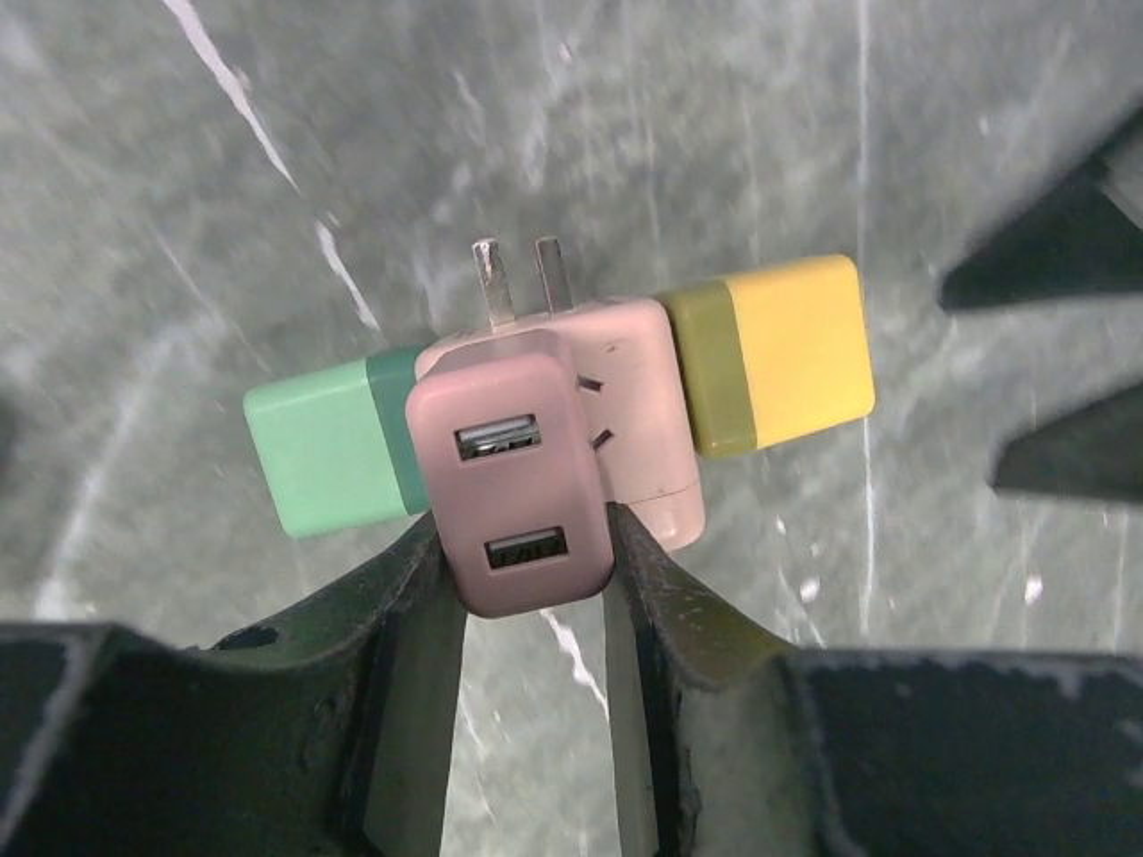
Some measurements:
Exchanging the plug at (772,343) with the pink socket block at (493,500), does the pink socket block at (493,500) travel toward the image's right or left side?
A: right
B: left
A
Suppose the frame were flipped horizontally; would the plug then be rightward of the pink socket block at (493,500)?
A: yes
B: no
B
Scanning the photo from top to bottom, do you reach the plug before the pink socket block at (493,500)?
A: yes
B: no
A
